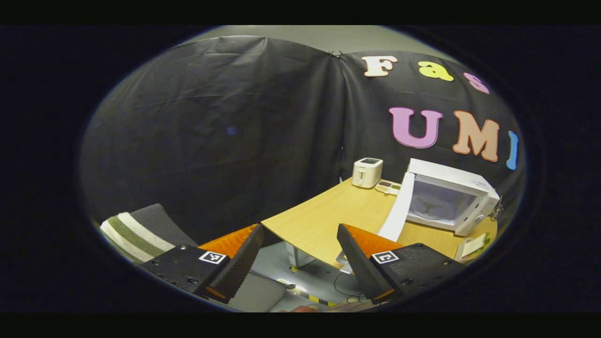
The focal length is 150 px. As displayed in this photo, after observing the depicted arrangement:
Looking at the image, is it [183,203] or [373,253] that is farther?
[183,203]

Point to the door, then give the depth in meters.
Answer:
(399,211), 0.244 meters

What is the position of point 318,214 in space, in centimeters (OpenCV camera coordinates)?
(6.7, 18.2, 53.5)

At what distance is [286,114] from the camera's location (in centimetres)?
70.8

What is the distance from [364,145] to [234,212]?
90.6 cm

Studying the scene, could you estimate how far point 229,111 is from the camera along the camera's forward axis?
542mm

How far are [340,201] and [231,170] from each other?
0.512m

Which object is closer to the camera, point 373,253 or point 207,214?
point 373,253

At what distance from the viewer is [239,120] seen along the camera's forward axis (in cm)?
58.4

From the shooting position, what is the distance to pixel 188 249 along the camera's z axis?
65 millimetres

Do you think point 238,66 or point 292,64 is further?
point 292,64

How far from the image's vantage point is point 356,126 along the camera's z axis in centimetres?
91.1

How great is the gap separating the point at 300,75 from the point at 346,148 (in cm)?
62.4

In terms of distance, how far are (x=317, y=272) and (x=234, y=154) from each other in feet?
2.575

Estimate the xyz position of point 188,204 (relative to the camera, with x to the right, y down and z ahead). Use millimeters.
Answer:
(-508, 169, 532)

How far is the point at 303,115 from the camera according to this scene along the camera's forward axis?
76.2 cm

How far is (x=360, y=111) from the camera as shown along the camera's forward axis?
86.3 cm

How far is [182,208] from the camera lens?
0.513 meters
